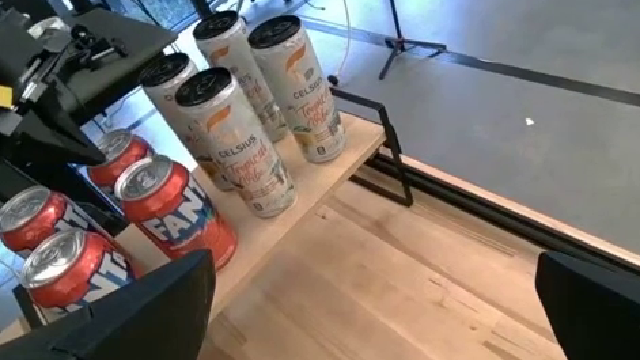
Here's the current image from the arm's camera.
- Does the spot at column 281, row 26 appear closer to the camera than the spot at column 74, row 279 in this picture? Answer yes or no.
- no
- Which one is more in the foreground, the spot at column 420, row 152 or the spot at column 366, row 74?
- the spot at column 420, row 152
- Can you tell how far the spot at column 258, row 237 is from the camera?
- about 46.4 cm
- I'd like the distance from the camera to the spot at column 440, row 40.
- about 245.1 cm
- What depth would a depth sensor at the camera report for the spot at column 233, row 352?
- about 55.0 cm
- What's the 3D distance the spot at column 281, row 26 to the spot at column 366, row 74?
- about 211.4 cm
